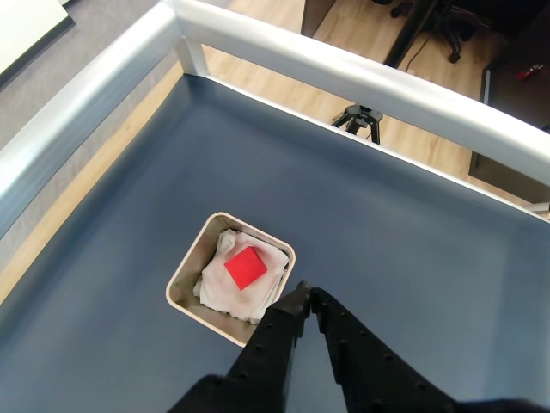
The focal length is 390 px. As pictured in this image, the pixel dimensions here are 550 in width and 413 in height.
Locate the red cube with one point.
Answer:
(247,267)

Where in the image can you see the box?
(183,278)

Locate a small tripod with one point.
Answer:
[363, 116]

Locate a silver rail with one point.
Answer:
[361, 73]

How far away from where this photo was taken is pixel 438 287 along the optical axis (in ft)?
0.99
